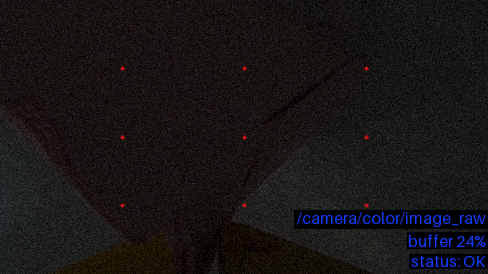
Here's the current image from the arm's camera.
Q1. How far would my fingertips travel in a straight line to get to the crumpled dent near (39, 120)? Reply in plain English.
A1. 0.042 m from the fingertips.

